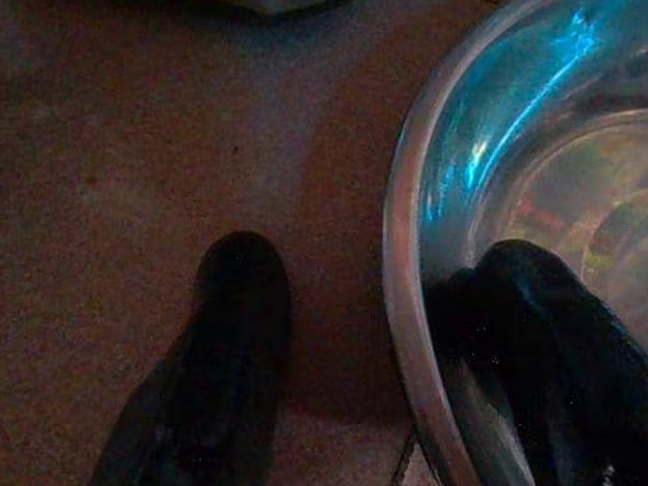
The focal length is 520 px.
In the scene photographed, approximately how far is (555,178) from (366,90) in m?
0.055

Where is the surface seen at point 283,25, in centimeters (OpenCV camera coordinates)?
(-1.2, -6.3, 14.8)

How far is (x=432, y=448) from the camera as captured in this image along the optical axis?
0.067 m

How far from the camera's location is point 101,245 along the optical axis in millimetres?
117

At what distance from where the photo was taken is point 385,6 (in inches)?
6.03

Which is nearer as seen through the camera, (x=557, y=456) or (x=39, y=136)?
(x=557, y=456)

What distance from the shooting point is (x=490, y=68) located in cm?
10.6

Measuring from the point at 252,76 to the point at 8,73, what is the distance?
0.215 ft

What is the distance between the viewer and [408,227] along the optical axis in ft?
0.271

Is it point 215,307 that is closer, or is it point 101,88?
point 215,307

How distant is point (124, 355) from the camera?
10.5cm

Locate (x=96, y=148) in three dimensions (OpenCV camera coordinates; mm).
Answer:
(-57, -24, 130)

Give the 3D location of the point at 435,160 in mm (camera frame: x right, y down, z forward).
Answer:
(21, -16, 96)

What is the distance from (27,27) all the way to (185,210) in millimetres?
79

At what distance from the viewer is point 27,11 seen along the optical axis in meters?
0.150

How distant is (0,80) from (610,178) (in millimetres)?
160

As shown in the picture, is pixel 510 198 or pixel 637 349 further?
pixel 510 198

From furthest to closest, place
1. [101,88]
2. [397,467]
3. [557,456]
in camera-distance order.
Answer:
[101,88]
[397,467]
[557,456]

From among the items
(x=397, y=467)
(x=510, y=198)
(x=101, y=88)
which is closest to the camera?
(x=397, y=467)

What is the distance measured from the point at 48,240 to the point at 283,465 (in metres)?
0.073

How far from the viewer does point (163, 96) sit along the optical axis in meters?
0.137

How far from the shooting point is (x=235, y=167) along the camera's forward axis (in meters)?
0.127

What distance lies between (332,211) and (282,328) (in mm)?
40
